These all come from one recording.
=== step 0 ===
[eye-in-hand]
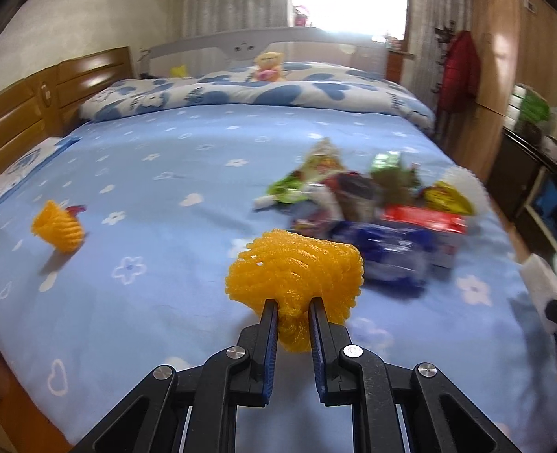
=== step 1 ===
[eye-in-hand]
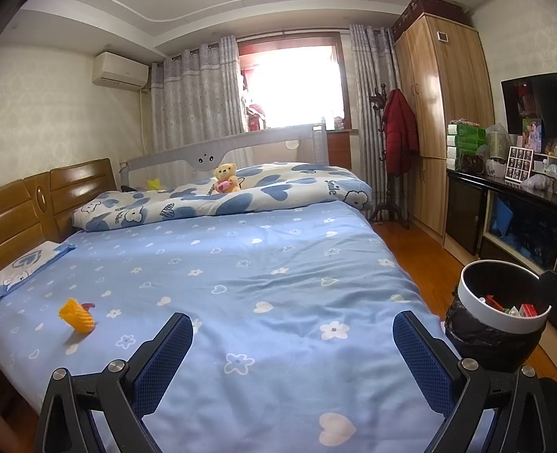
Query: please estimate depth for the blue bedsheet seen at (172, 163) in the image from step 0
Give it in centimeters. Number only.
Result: 43.7
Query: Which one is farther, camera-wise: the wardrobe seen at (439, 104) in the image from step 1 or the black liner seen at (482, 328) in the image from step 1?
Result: wardrobe
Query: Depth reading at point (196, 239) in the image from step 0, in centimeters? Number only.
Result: 24.2
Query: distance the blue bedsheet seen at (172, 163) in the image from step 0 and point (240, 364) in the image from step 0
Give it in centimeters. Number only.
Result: 45.2
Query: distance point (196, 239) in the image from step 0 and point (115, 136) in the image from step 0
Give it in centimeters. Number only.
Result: 76.4
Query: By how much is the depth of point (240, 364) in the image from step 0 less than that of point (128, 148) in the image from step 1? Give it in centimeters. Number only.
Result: 211.2
